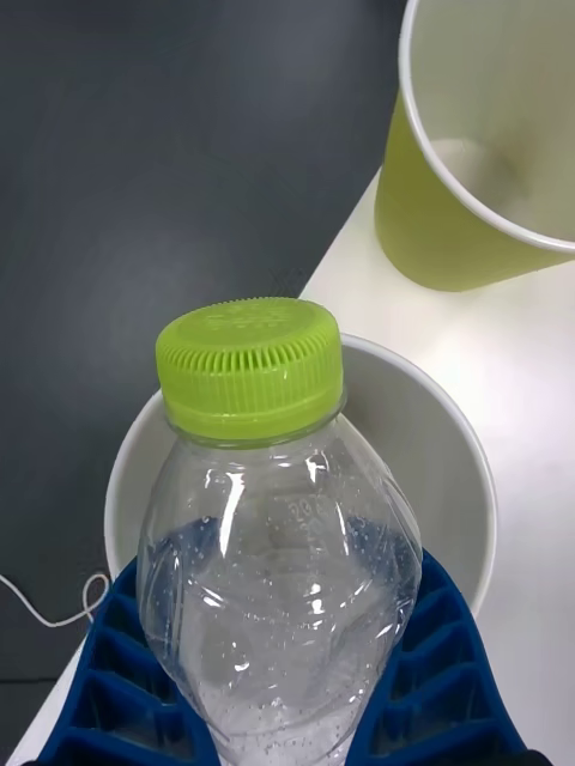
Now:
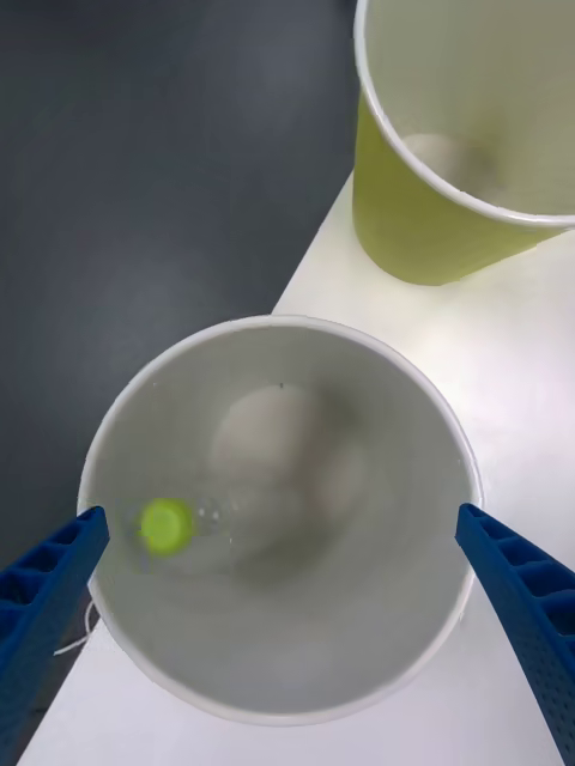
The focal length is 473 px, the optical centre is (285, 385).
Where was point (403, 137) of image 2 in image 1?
[429, 141]
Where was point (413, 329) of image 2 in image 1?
[429, 335]
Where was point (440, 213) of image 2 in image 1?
[473, 230]
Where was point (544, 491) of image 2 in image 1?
[548, 501]
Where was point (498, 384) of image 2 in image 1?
[510, 394]
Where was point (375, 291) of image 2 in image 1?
[393, 295]
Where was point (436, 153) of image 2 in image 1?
[462, 159]
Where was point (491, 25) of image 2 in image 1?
[531, 37]
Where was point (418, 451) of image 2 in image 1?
[436, 463]
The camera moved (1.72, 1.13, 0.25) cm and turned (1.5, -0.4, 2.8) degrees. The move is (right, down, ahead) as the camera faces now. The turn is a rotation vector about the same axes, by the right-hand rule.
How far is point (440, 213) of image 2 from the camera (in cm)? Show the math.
Same point in image 1: (473, 230)
Lens distortion: small
Corrected for the turn = (473, 230) rotated by (-1.5, 0.4, -2.8) degrees = (468, 234)
Disparity in x = 468 - 440 = 28 px
Pixels from centre = 468 - 285 = 183 px
Depth = (focal length × move right - pixels from centre × move ahead) / disparity = (473 × 1.72 - 183 × 0.25) / 28 = (813.56 - 45.75) / 28 = 767.81 / 28 = 27.4 cm
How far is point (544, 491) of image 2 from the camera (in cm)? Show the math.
Same point in image 1: (548, 501)
Lens distortion: small
Corrected for the turn = (548, 501) rotated by (-1.5, 0.4, -2.8) degrees = (560, 501)
Disparity in x = 560 - 544 = 16 px
Pixels from centre = 560 - 285 = 275 px
Depth = (focal length × move right - pixels from centre × move ahead) / disparity = (473 × 1.72 - 275 × 0.25) / 16 = (813.56 - 68.75) / 16 = 744.81 / 16 = 46.6 cm
